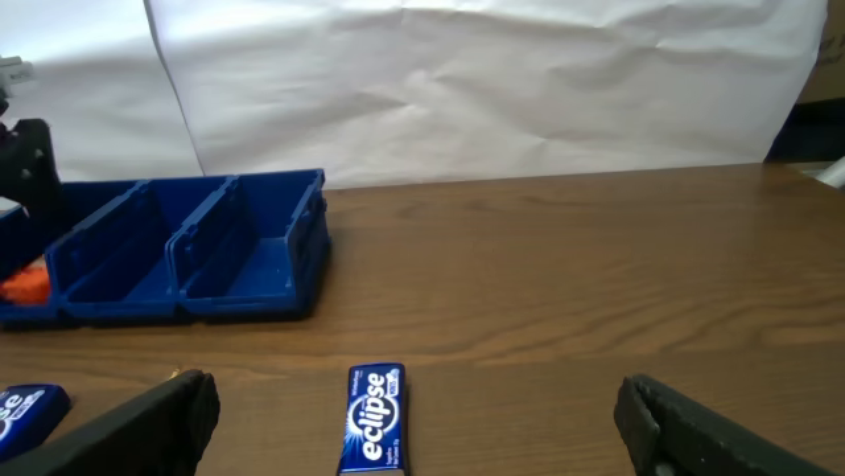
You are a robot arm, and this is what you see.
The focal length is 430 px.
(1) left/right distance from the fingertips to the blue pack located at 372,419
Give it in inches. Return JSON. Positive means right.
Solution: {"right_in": -1.2}
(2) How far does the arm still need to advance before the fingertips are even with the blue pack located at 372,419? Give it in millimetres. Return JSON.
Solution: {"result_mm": 102}
